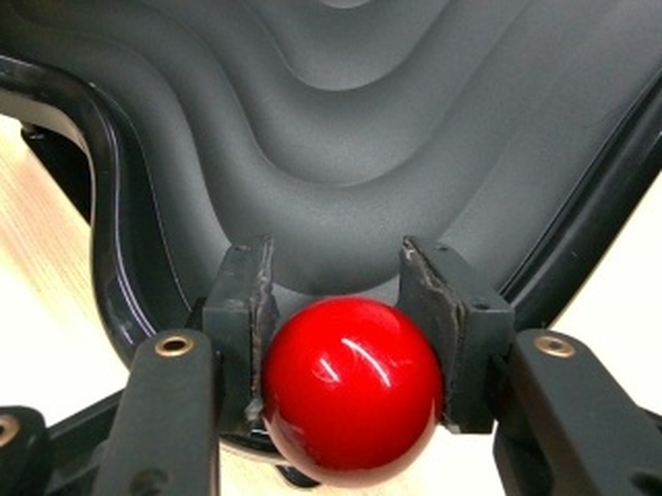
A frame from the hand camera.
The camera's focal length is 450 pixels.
In this picture, how far from the camera is the glossy red ball at (x=350, y=385)? Round it. Reply in plain English.
Answer: Relative to the camera, the glossy red ball at (x=350, y=385) sits at a depth of 3in.
how far past the surface at (x=94, y=426) is the surface at (x=572, y=137), depth-wise
Round it. Reply in plain English.
Answer: Compared with the surface at (x=94, y=426), the surface at (x=572, y=137) is farther from the lens by 3in.
From the camera's viewpoint, is the surface at (x=452, y=406) closer in than the surface at (x=534, y=96)?
Answer: Yes
what depth is the surface at (x=371, y=420) at
Round it. Reply in plain English.
Answer: The surface at (x=371, y=420) lies at roughly 3in from the camera.
So which is further, the surface at (x=526, y=424) or the surface at (x=325, y=145)? Reply in plain English.
Answer: Between the surface at (x=526, y=424) and the surface at (x=325, y=145), the object deeper in the scene is the surface at (x=325, y=145).
